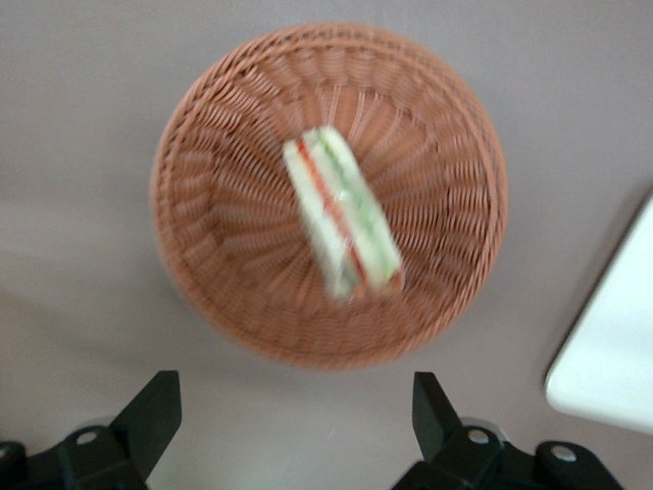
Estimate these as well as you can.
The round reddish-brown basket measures 29 cm across.
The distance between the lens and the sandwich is 28 cm.
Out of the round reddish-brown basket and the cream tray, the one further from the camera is the cream tray.
